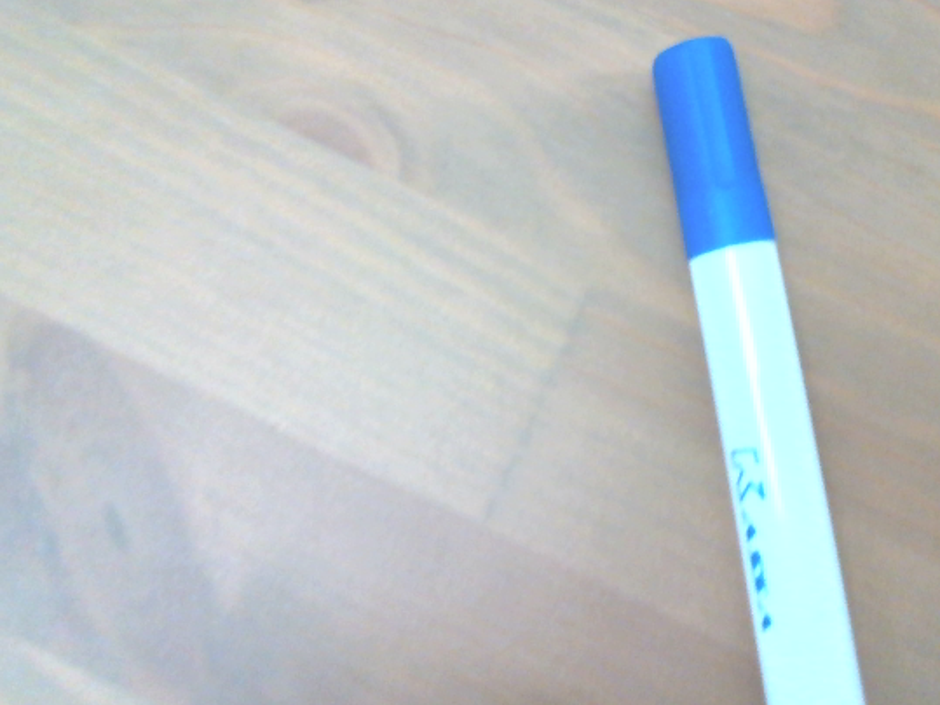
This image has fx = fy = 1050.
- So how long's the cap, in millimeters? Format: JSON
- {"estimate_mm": 36}
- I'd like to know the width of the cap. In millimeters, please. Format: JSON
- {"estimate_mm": 14}
